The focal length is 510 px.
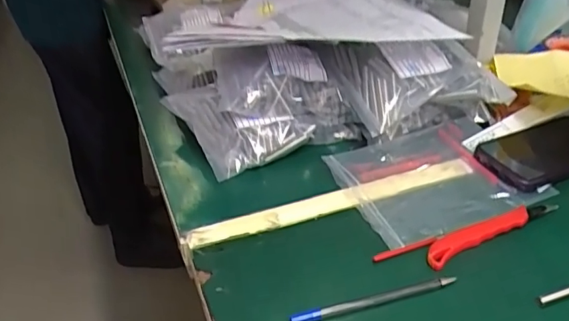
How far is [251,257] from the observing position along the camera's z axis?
1.512 ft

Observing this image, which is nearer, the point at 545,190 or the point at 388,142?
the point at 545,190

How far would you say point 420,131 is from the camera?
62.4 cm

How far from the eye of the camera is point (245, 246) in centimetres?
47.3

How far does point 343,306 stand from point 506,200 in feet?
0.745

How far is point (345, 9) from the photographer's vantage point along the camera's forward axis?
0.767m

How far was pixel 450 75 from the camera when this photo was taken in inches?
24.04

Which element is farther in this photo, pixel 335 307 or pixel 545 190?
pixel 545 190

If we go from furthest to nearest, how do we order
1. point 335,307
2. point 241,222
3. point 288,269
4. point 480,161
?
point 480,161 > point 241,222 > point 288,269 > point 335,307

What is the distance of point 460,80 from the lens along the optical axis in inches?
23.81

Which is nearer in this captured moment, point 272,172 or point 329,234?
point 329,234

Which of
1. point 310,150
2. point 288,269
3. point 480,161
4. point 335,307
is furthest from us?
point 310,150

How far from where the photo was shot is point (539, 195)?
52.5 centimetres

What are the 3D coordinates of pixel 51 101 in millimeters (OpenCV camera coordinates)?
(-1218, -308, 2637)

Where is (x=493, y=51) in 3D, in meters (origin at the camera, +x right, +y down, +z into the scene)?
(0.298, -0.154, 0.722)

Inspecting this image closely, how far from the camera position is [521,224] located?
0.482 metres

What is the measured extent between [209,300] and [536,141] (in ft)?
1.446

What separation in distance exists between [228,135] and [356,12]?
0.306m

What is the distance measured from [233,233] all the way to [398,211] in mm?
167

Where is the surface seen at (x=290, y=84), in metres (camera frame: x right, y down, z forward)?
(0.008, -0.093, 0.616)

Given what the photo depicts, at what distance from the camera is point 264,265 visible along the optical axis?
1.480 feet

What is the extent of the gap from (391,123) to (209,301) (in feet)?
0.982

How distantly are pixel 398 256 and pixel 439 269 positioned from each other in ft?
0.118
